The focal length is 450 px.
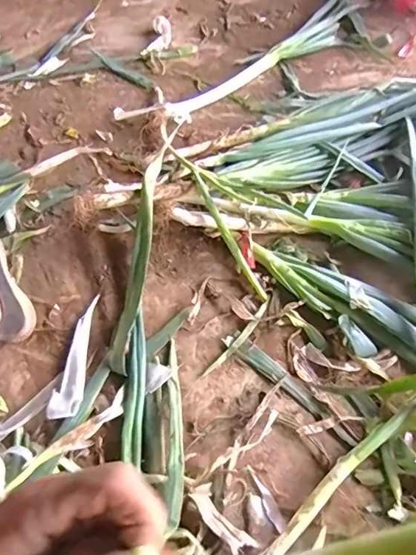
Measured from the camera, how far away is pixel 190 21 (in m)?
1.433

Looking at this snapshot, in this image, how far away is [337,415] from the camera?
2.431 ft

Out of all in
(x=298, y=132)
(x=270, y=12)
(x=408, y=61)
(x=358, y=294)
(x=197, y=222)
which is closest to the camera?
(x=358, y=294)

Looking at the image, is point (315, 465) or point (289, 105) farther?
point (289, 105)

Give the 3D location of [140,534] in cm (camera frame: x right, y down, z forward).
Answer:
(-2.8, 10.7, 18.2)

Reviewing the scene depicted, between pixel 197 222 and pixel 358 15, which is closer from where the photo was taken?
pixel 197 222

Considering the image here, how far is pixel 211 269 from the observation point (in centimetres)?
91.3

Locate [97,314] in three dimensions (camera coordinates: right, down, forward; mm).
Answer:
(-209, 71, 846)

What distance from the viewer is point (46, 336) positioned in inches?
32.41

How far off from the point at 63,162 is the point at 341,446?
83.9 cm

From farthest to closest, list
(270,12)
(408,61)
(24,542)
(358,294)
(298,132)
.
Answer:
(270,12) → (408,61) → (298,132) → (358,294) → (24,542)

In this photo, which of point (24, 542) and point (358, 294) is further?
point (358, 294)

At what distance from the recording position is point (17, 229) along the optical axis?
95.1cm

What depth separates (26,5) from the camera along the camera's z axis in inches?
57.31

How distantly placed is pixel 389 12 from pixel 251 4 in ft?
1.403

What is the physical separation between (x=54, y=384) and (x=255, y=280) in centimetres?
41.7

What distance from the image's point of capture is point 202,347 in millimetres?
815

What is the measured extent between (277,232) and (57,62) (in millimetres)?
841

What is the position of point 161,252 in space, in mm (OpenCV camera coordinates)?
(-97, -52, 936)

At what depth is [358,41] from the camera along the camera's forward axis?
4.450 feet

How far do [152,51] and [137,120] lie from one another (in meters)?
0.306

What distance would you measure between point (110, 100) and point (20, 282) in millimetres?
584

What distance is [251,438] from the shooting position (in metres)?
0.722
